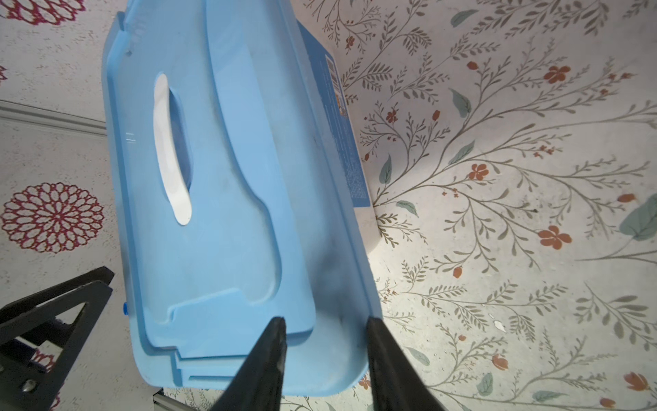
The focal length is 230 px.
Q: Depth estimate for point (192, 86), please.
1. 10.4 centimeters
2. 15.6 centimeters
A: 2. 15.6 centimeters
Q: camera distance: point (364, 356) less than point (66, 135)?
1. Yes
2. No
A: 1. Yes
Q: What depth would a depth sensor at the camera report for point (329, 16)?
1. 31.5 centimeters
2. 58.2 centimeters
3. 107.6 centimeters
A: 1. 31.5 centimeters
